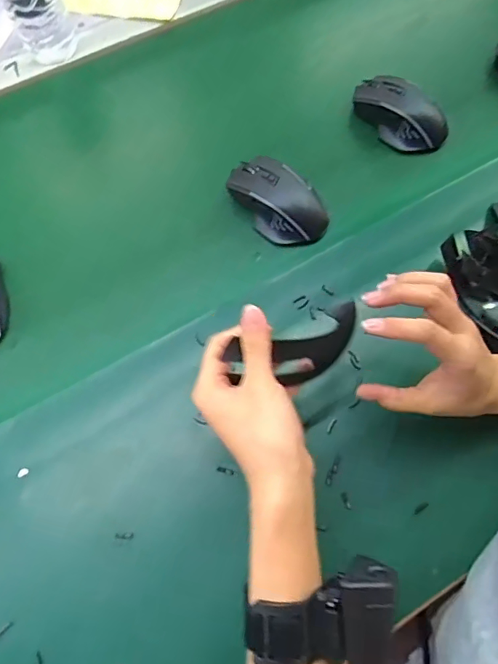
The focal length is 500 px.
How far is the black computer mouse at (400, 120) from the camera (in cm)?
58.3
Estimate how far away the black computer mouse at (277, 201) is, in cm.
53.2
